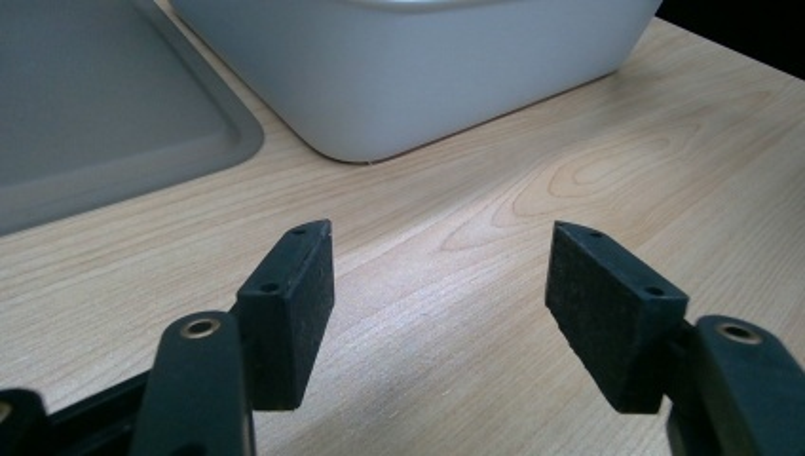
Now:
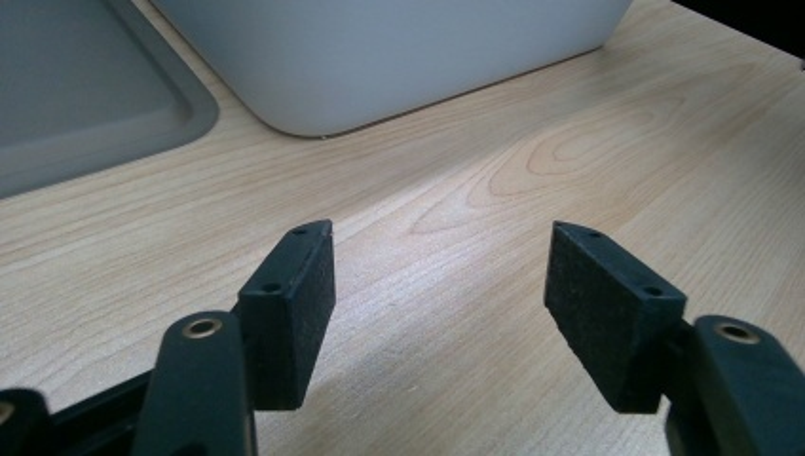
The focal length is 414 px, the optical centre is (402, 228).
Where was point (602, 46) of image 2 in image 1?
[617, 71]
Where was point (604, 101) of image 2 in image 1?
[621, 127]
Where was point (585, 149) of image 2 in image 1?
[604, 173]
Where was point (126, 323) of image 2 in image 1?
hidden
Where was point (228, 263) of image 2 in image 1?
hidden
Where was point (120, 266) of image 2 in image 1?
[183, 275]
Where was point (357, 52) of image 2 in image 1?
[395, 84]
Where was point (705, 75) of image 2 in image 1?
[720, 102]
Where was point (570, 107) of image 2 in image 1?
[588, 133]
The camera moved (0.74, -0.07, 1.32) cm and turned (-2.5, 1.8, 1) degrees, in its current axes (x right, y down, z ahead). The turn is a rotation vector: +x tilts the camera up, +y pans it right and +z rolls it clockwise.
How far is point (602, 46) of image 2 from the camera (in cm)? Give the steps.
In image 1: (617, 71)
Lens distortion: small
Without the rotation = (617, 71) rotated by (2.5, -1.8, -1) degrees = (601, 49)
Parallax in y = 49 - 46 = 3 px, too small to triangulate
Estimated depth ≈ 32.7 cm
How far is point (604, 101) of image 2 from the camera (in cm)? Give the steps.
In image 1: (621, 127)
Lens distortion: small
Without the rotation = (621, 127) rotated by (2.5, -1.8, -1) degrees = (605, 106)
Parallax in y = 106 - 101 = 5 px, too small to triangulate
Estimated depth ≈ 26.3 cm
